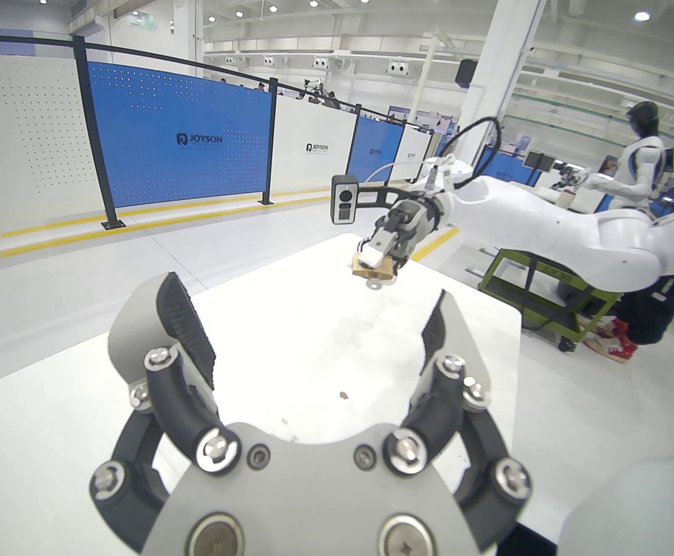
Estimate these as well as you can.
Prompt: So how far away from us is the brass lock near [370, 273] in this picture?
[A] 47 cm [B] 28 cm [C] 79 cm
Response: [B] 28 cm

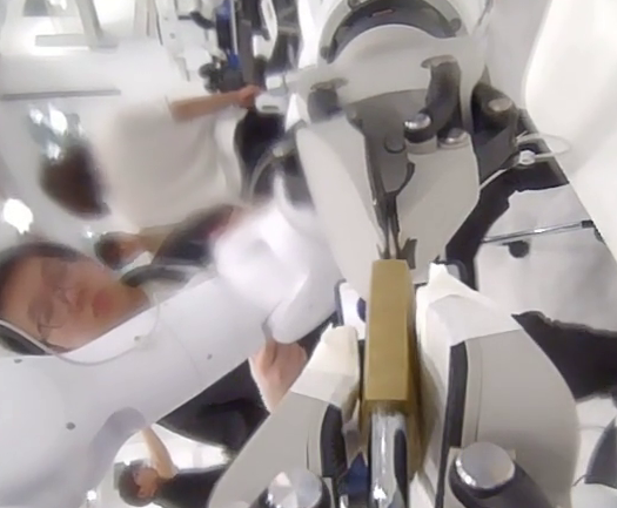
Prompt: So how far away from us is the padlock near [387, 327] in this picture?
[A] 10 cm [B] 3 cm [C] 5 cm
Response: [A] 10 cm

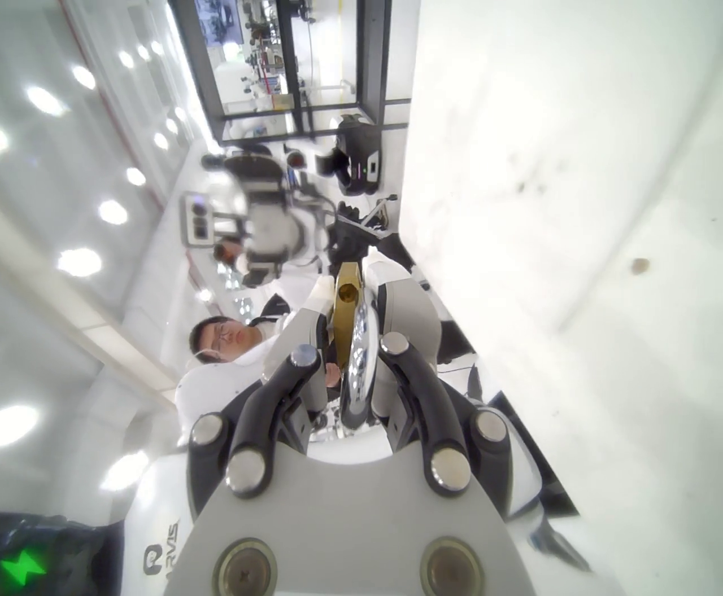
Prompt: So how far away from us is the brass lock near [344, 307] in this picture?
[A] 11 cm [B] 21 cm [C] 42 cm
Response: [A] 11 cm

